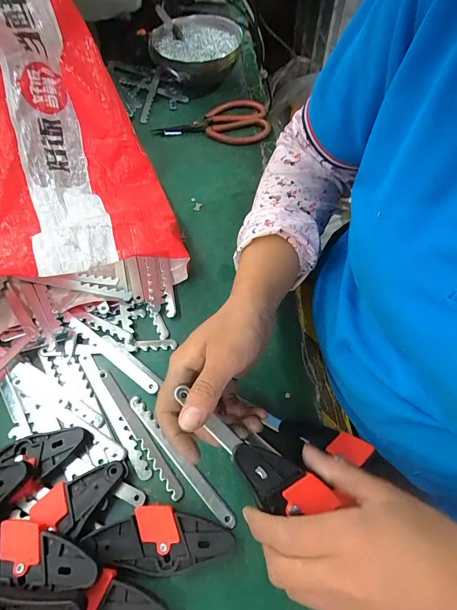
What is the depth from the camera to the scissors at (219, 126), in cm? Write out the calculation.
Edges: (153, 129), (271, 129)
Actual span across the line of sight ≈ 19.2 cm
Span in the image = 271 - 153 = 118 px
Focal length ≈ 330 px
Depth = focal length × actual span / span in the image = 330 × 19.2 / 118 = 53.7 cm
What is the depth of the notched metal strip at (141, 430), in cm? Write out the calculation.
Edges: (99, 371), (180, 499)
Actual span across the line of sight ≈ 14.9 cm
Span in the image = √((180 - 99)² + (499 - 371)²) = 151 px
Depth = focal length × actual span / span in the image = 330 × 14.9 / 151 = 32.6 cm
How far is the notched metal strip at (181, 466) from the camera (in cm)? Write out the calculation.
Edges: (130, 400), (235, 527)
Actual span across the line of sight ≈ 15.6 cm
Span in the image = √((235 - 130)² + (527 - 400)²) = 165 px
Depth = focal length × actual span / span in the image = 330 × 15.6 / 165 = 31.2 cm
